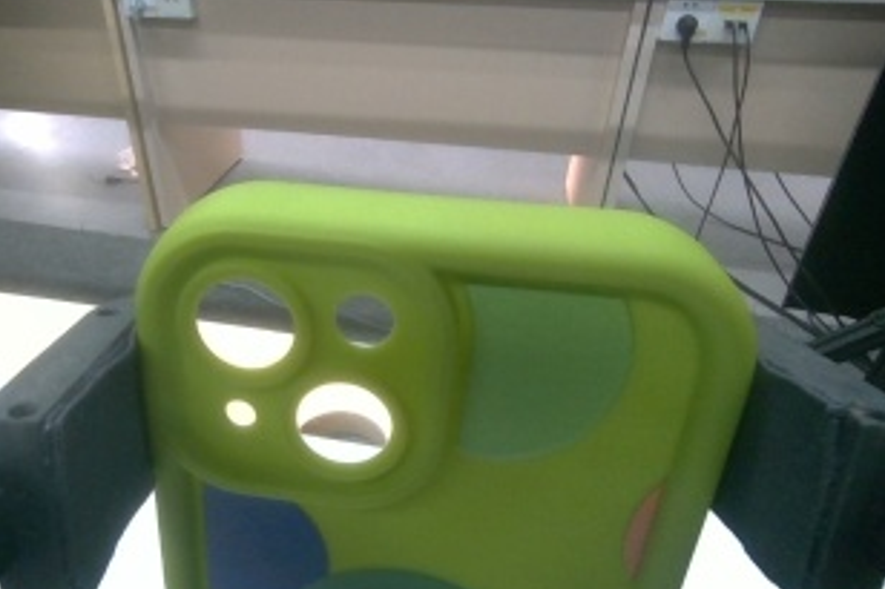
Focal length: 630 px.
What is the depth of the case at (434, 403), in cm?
8.2
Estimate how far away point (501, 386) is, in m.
0.081
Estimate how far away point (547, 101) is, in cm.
139.2
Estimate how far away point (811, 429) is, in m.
0.071
